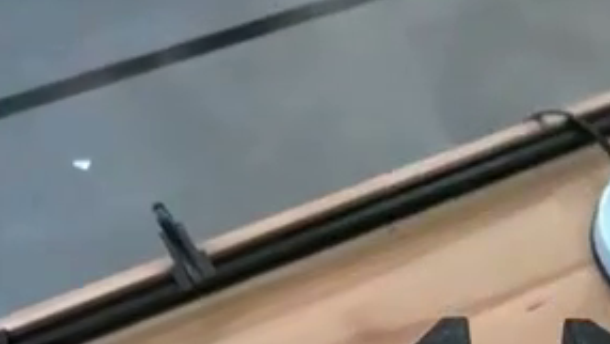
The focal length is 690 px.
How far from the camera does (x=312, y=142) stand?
1773 mm

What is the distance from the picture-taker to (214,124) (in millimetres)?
1870

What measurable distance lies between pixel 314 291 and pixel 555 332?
0.564 ft

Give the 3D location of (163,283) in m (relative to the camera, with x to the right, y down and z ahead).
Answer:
(-0.096, 0.079, 0.510)

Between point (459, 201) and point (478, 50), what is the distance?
4.759ft

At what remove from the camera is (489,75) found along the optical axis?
1809 mm

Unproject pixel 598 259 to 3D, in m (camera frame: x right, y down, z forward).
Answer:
(0.210, 0.062, 0.465)

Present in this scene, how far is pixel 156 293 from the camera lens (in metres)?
0.505

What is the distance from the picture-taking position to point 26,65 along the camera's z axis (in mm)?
2144

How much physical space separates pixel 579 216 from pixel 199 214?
1.276m

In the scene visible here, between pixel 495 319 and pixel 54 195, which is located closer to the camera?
pixel 495 319

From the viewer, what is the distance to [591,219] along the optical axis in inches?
19.25

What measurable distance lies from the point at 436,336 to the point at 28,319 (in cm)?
47.1

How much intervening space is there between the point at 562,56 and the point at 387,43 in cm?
48.3

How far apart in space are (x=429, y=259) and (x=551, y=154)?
0.442 feet

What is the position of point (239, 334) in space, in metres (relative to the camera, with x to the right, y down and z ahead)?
(-0.043, 0.112, 0.488)

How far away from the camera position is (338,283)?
1.634ft

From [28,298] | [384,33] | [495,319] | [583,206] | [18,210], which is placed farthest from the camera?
[384,33]

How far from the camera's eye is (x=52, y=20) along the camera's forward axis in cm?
225.7

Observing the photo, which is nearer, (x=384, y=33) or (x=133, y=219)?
(x=133, y=219)

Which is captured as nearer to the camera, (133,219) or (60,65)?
(133,219)

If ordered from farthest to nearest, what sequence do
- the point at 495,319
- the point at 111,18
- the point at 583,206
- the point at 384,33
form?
the point at 111,18
the point at 384,33
the point at 583,206
the point at 495,319

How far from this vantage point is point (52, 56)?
215.4 cm
